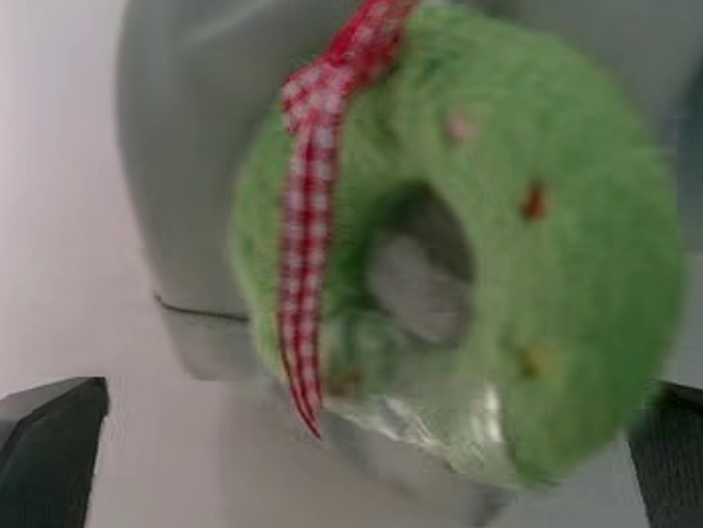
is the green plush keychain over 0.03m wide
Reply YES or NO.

YES.

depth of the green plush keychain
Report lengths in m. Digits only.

0.082

